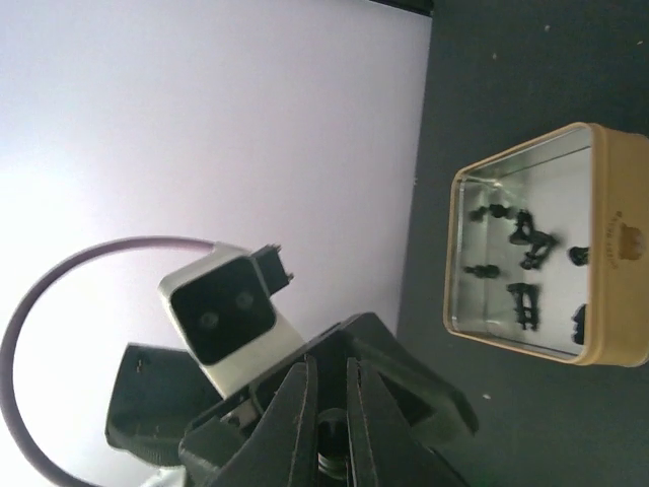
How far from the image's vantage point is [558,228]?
1.207ft

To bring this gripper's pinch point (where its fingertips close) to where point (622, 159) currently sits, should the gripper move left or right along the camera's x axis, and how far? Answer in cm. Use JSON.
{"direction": "right", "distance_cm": 21.5}

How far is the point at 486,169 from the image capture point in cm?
42.6

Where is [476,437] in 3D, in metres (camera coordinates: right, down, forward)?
(0.179, 0.222, 0.453)

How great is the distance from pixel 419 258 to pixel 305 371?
571mm

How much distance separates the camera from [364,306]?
762 millimetres

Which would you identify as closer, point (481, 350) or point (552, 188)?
point (552, 188)

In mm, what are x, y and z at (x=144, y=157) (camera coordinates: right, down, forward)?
(-293, -145, 658)

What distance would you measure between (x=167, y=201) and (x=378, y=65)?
1.508ft

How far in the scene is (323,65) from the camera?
0.721 m

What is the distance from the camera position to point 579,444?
326mm

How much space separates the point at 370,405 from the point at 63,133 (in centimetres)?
72.6

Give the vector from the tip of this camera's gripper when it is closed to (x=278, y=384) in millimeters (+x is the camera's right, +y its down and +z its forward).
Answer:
(-22, 29, 82)

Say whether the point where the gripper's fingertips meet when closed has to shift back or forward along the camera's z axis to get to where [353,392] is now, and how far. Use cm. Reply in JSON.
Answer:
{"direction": "back", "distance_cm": 1.9}

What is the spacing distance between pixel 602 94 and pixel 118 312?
0.694 metres

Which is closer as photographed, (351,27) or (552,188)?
(552,188)

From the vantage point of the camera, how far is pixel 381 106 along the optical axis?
750 millimetres

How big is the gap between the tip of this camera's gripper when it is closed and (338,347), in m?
0.092

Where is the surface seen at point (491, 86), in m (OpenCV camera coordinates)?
(0.215, -0.199, 0.495)

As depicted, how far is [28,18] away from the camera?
0.607 m

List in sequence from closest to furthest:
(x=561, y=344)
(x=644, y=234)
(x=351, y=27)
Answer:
(x=644, y=234)
(x=561, y=344)
(x=351, y=27)

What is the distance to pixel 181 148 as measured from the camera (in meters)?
0.671

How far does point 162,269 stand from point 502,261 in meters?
0.513

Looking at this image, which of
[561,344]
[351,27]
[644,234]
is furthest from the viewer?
[351,27]

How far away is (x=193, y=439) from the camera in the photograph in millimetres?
158

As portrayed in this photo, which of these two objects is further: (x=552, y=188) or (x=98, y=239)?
(x=98, y=239)

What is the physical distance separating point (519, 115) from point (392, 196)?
33.9 centimetres
